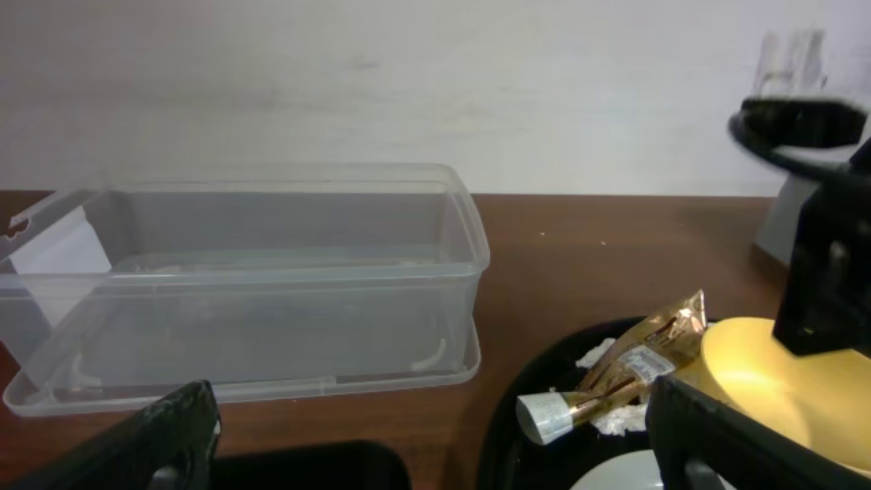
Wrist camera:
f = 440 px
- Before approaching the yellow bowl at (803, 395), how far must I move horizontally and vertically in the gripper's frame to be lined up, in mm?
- 261 millimeters right / 159 millimeters down.
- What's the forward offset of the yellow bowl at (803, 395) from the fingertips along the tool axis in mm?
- 162 millimeters.
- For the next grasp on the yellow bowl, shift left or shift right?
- Right.
